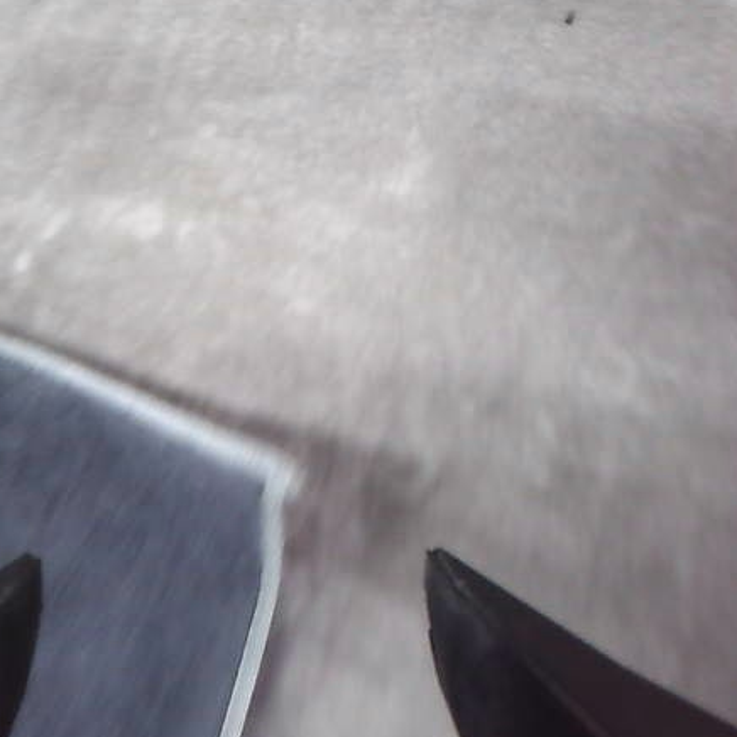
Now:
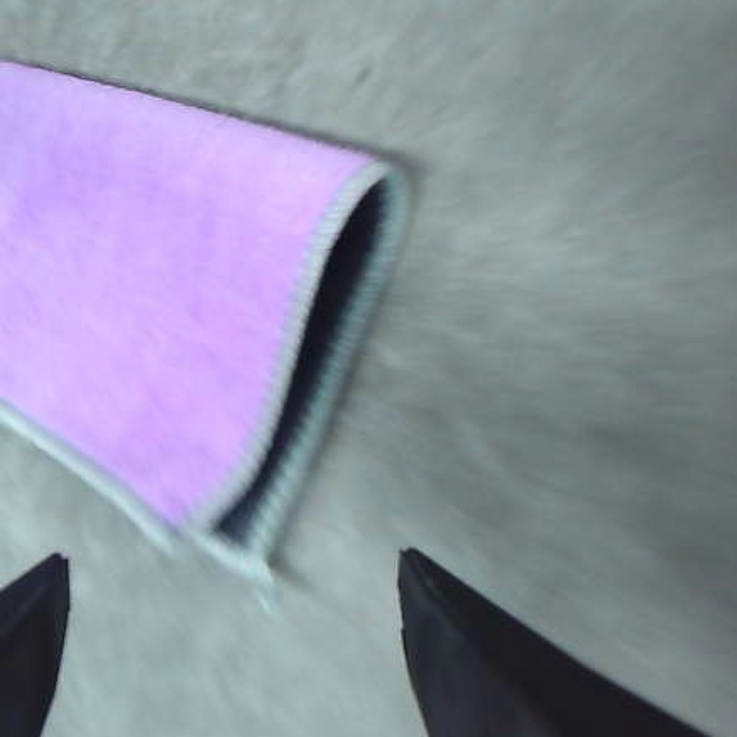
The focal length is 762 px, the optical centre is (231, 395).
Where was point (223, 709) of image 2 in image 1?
out of view
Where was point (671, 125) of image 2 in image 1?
out of view
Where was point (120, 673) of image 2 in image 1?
out of view
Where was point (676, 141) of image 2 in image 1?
out of view
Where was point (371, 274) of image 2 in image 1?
out of view
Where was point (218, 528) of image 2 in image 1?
out of view
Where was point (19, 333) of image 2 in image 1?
out of view
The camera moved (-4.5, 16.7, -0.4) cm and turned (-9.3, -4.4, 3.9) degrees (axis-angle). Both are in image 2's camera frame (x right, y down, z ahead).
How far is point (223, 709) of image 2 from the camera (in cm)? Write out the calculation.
In image 1: out of view, so can't triangulate
Depth by eye ≈ 21.2 cm
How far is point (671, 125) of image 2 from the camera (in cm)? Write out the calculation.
In image 1: out of view, so can't triangulate
Depth by eye ≈ 17.2 cm
